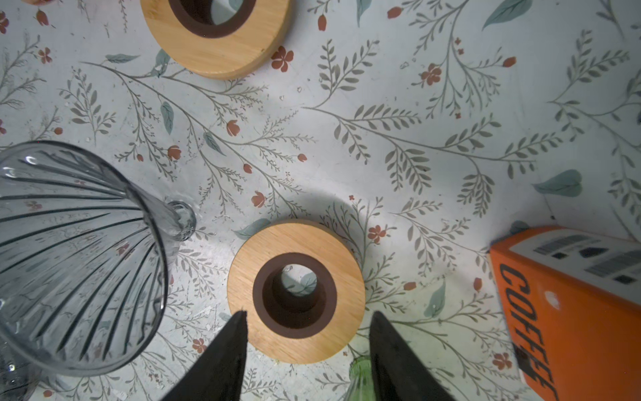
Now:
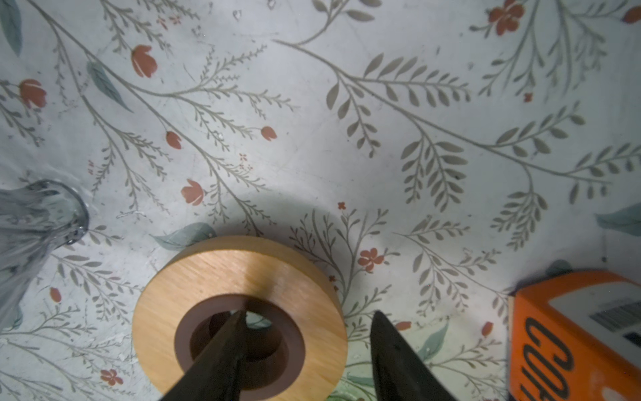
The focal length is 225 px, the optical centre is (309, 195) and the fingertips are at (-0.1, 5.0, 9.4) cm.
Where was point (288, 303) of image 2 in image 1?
[323, 257]
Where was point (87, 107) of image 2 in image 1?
[201, 156]
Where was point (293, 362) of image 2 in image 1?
[329, 302]
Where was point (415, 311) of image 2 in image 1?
[416, 273]
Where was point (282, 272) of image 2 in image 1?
[317, 235]
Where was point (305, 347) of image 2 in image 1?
[337, 289]
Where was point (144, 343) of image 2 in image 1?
[233, 294]
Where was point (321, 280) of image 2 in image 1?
[342, 242]
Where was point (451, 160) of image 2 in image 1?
[418, 159]
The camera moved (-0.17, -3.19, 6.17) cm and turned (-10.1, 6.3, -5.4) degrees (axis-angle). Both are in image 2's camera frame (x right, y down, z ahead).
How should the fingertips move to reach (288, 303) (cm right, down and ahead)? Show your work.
Same point in image 1: (323, 257)
Lens distortion: small
With the camera's turn undone = (323, 257) rotated by (10.1, -6.3, 5.4) degrees = (294, 216)
Disparity in y = 216 - 303 = -87 px
Pixels from centre = 216 - 195 = 21 px
Depth = (focal length * move down - pixels from centre * move ahead) / disparity = (225 * (-3.19) - 21 * 6.17) / (-87) = (-717.75 - 129.57) / (-87) = -847.32 / (-87) = 9.7 cm
Right of the camera ~ -0.9 cm
Down from the camera ~ 4.4 cm
From the fingertips = (right, down, depth) - fingertips = (-0.9, 4.4, 9.7) - (-0.1, 5.0, 9.4) = (-0.8, -0.6, 0.3) cm
Between the fingers? maybe
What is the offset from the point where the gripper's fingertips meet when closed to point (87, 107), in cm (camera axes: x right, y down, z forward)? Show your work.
Same point in image 1: (201, 156)
Lens distortion: small
With the camera's turn undone = (201, 156) rotated by (10.1, -6.3, 5.4) degrees = (168, 97)
Disparity in x = 168 - 87 = 81 px
Pixels from centre = 168 - 309 = -141 px
Depth = (focal length * move right - pixels from centre * move ahead) / disparity = (225 * (-0.17) - (-141) * 6.17) / 81 = (-38.25 - (-869.97)) / 81 = 831.72 / 81 = 10.3 cm
Right of the camera ~ -10.2 cm
Down from the camera ~ -3.8 cm
From the fingertips = (right, down, depth) - fingertips = (-10.2, -3.8, 10.3) - (-0.1, 5.0, 9.4) = (-10.1, -8.8, 0.9) cm
Between the fingers? no
